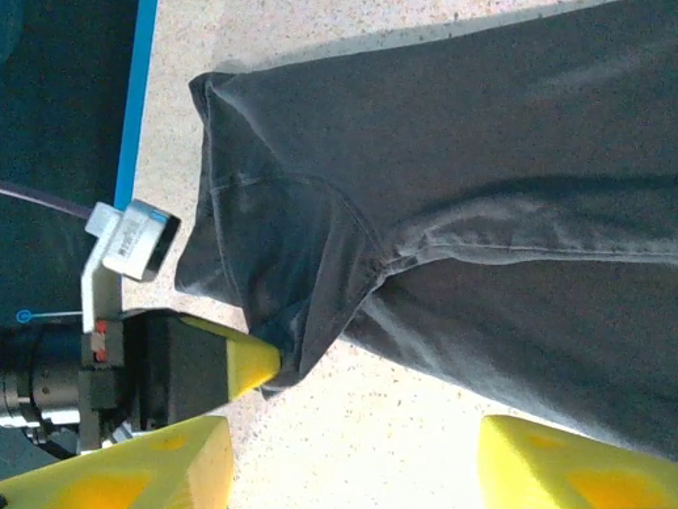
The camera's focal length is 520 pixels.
(1) How far back from the lens is the spot at (660, 257)?
a. 395 mm b. 135 mm c. 230 mm d. 79 mm
Solution: c
(2) Figure out whether the spot at (259, 4) or the spot at (41, 184) is nearer the camera.
a. the spot at (41, 184) b. the spot at (259, 4)
Solution: b
(3) is the spot at (16, 441) nearer to camera compared to the spot at (631, 364)
a. No b. Yes
Solution: a
(4) How far from the camera would you say the spot at (11, 248) is?
a. 1323 mm b. 641 mm
Solution: b
(5) In the actual world, the spot at (16, 441) is how far from the spot at (259, 4)?
a. 386 mm b. 657 mm
Solution: b
(6) What's the z-distance of the spot at (156, 398) from the camera?
a. 169 mm b. 102 mm c. 280 mm
Solution: c
